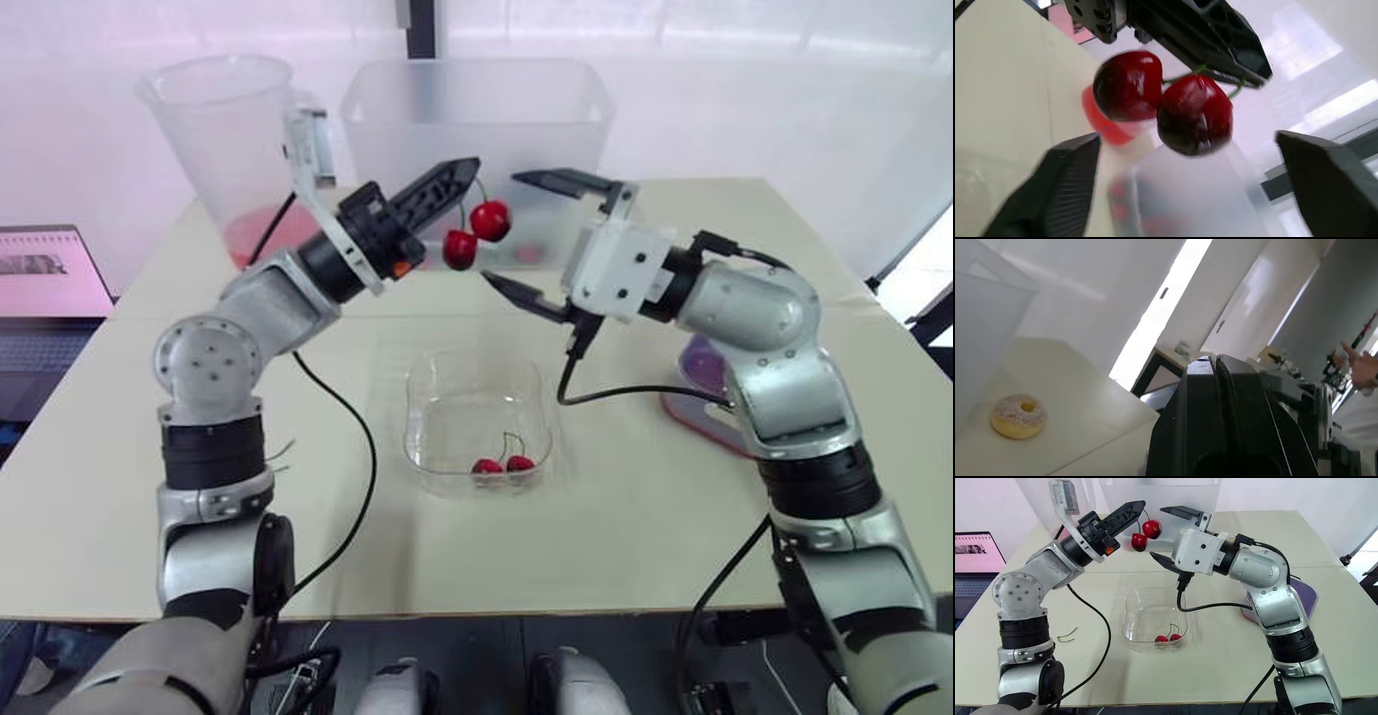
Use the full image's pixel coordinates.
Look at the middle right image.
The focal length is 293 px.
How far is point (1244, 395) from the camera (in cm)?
6.8
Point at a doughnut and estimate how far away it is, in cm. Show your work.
Position in the image: (1019, 415)
Endpoints: (1018, 394), (1018, 440)
Size in pixels = 440 − 394 = 46 px
Actual size ≈ 7.1 cm
Distance = focal length × actual size / size in pixels = 293 × 7.1 / 46 = 45.2 cm
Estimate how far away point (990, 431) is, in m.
0.402
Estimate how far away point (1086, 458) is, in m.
0.459
